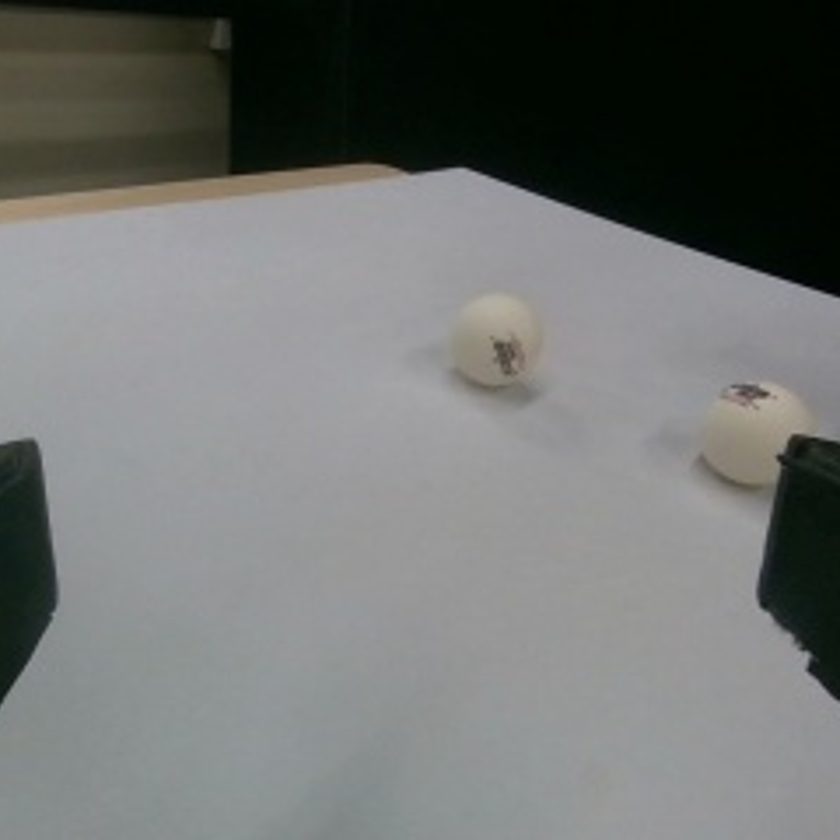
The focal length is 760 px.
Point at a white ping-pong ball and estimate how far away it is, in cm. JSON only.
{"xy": [757, 414], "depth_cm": 27.6}
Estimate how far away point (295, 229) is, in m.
0.478
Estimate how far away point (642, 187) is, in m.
0.970
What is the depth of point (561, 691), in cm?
20.2
